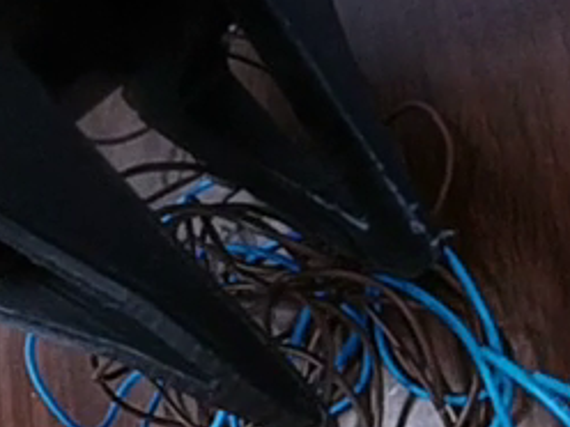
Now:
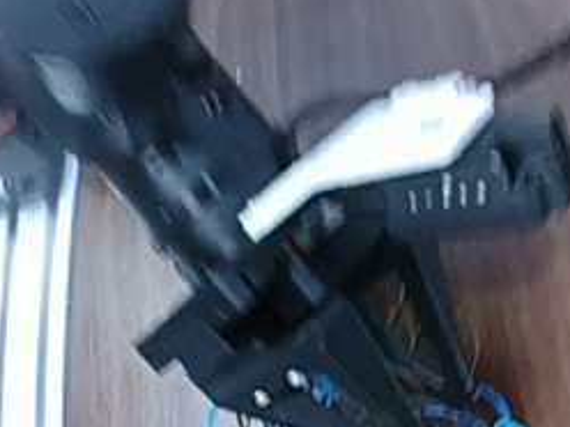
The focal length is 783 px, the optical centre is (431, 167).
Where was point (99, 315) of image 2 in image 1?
out of view
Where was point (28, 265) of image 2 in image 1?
out of view
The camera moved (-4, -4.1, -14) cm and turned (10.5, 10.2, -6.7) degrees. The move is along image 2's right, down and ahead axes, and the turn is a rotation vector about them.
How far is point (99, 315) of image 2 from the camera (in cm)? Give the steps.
In image 1: out of view, so can't triangulate
Depth: about 35.9 cm
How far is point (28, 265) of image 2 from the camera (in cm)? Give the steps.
In image 1: out of view, so can't triangulate
Depth: about 38.4 cm
